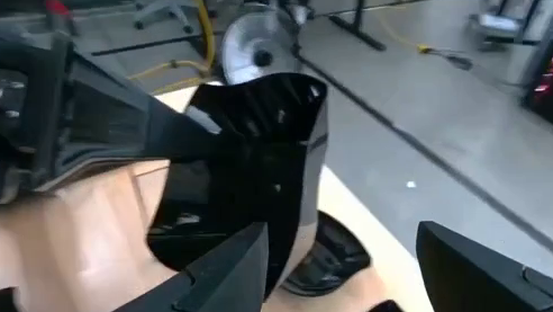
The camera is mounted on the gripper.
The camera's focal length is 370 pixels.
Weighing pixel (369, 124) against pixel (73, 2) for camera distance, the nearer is pixel (369, 124).
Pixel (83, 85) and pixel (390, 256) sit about 0.9 ft from each other.
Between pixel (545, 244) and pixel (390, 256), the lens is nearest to pixel (390, 256).
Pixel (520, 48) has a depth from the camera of 9.8 ft.
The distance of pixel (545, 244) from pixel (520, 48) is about 7.0 ft.
